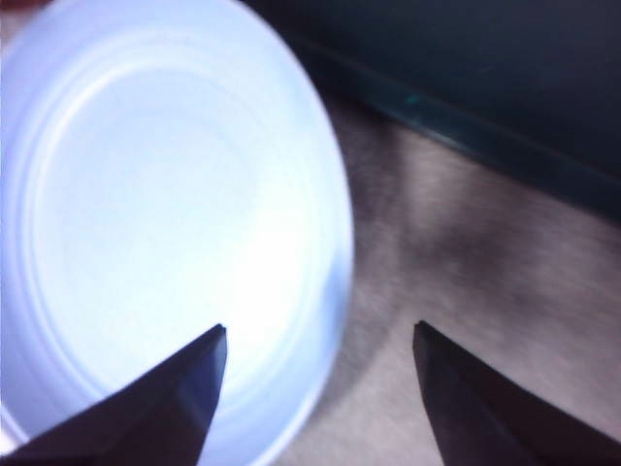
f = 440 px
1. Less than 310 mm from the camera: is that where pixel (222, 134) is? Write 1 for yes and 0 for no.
1
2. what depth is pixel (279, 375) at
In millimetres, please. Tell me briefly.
Maybe 166 mm.
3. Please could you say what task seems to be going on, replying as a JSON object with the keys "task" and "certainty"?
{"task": "possibly picking up or placing a pale round dish", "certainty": "low"}
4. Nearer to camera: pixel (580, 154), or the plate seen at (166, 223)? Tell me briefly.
Going with pixel (580, 154).
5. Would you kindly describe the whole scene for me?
A pale, round dish fills much of the left side of this slightly blurry close-up, resting on or above a mottled brownish-grey surface. Two dark gripper fingers reach in from the bottom edge, and a dark object with a straight edge runs across the upper right.
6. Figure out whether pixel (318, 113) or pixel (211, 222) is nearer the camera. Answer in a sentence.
Pixel (318, 113) is nearer the lens.
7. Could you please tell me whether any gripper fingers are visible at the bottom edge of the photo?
Yes, two dark fingers.
